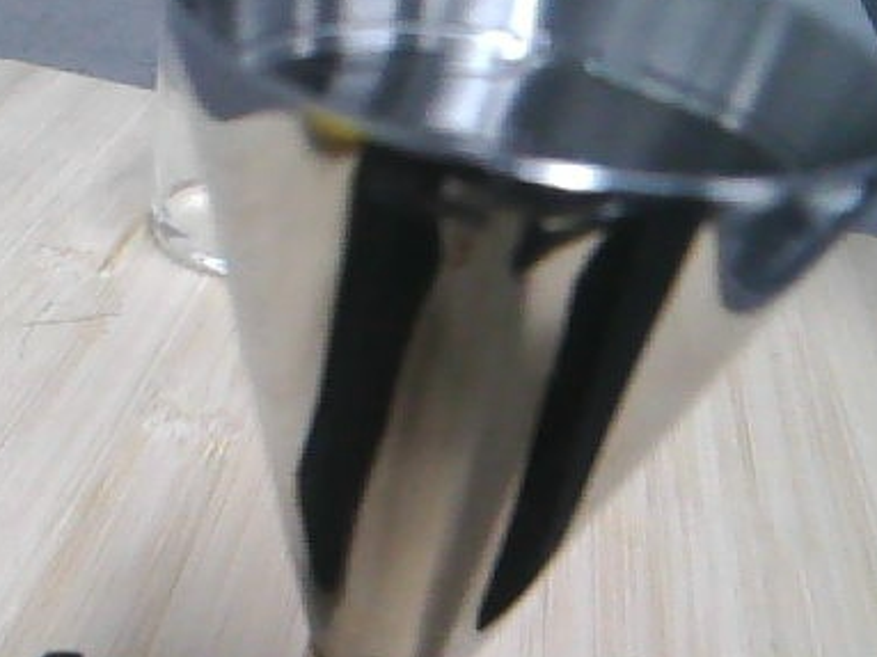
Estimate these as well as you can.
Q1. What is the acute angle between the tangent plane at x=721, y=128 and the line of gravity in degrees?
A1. 32

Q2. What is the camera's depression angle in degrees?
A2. 32

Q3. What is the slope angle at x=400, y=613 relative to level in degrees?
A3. 76

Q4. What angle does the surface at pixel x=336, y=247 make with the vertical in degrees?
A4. 14

